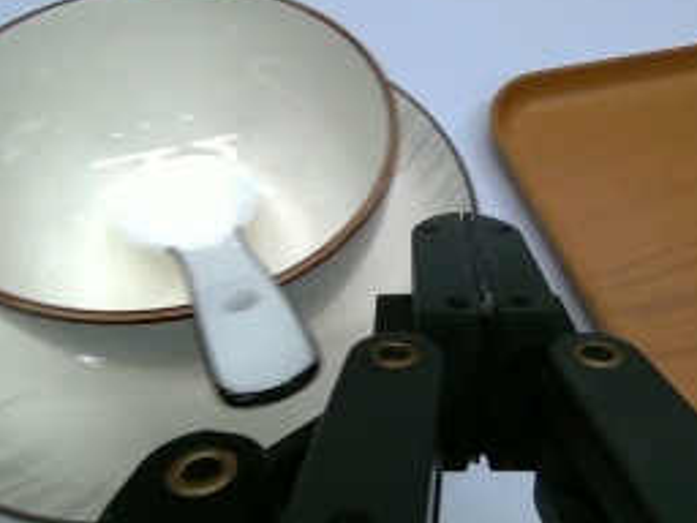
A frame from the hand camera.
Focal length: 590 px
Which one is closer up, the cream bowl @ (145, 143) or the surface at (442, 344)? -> the surface at (442, 344)
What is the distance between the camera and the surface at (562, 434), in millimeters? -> 75mm
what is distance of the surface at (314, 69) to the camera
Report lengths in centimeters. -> 17.1cm
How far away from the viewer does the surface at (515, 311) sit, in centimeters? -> 8.0cm
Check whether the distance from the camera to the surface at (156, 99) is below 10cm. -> no
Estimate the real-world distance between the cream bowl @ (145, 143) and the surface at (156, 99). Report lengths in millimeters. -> 14mm
